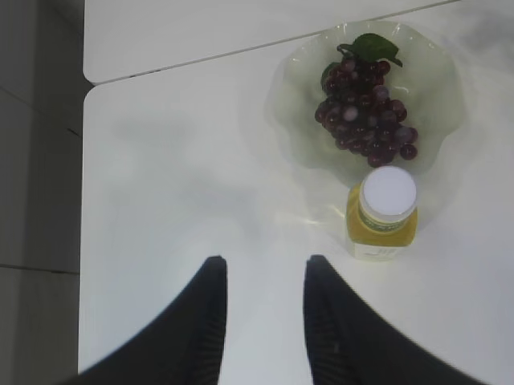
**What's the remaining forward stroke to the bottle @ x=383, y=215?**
Still 159 millimeters.

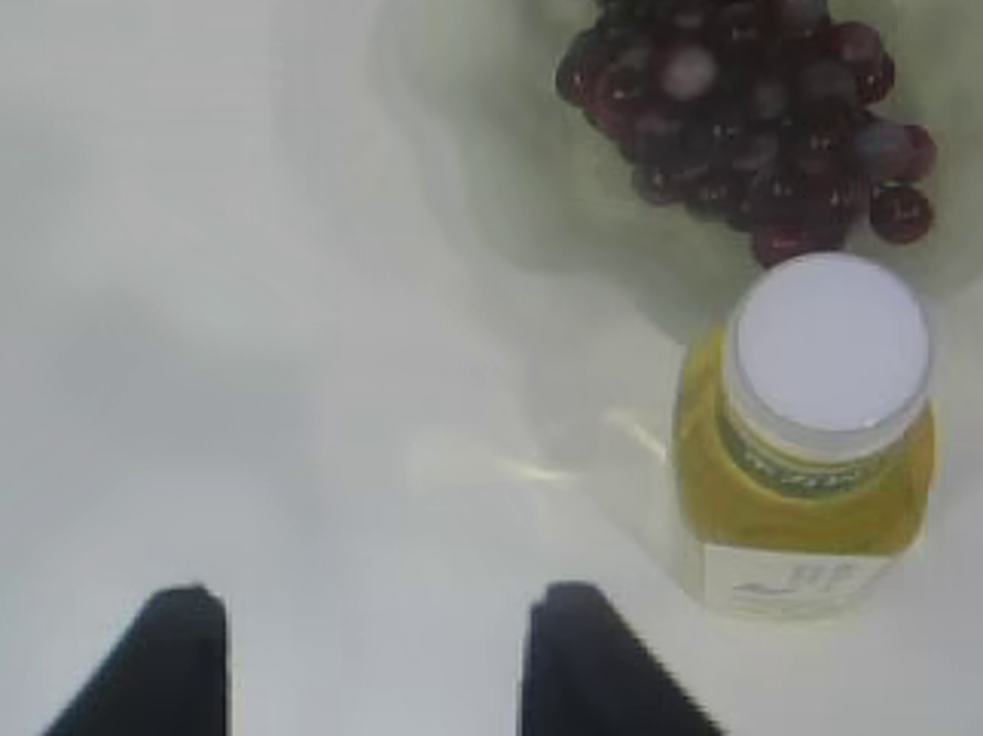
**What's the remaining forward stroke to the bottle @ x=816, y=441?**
Still 172 millimeters.

